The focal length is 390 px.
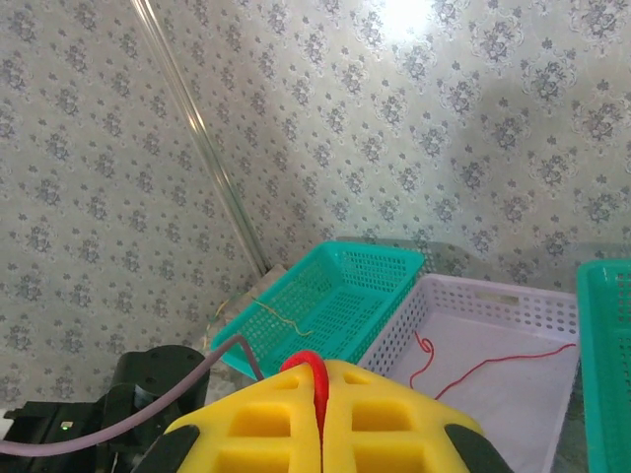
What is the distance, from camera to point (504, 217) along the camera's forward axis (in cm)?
64.6

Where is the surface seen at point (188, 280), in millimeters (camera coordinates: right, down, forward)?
(-309, 105, 928)

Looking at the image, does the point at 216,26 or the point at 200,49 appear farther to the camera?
the point at 200,49

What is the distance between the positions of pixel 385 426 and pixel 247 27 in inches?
30.94

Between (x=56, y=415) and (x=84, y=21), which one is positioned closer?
(x=56, y=415)

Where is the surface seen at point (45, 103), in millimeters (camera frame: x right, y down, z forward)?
(-487, -239, 685)

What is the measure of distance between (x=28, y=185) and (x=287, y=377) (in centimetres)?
77.8

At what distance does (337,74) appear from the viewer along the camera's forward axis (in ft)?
2.201

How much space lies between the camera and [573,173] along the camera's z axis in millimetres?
554

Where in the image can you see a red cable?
(320,375)

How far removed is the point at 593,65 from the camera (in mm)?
476

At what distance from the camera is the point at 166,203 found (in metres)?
0.874

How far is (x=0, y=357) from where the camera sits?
64.4 centimetres

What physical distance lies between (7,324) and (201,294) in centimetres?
39.0

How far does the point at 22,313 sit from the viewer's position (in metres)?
0.666

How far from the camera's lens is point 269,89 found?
76.8 centimetres

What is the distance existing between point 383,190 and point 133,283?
559 mm

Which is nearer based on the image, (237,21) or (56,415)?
(56,415)
